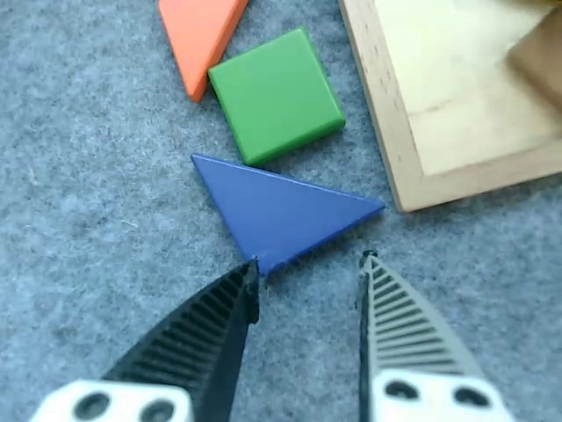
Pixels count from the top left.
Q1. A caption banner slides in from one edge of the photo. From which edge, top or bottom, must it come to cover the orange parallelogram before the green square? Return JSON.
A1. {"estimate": "top"}

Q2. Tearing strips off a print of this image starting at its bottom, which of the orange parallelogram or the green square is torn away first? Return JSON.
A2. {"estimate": "the green square"}

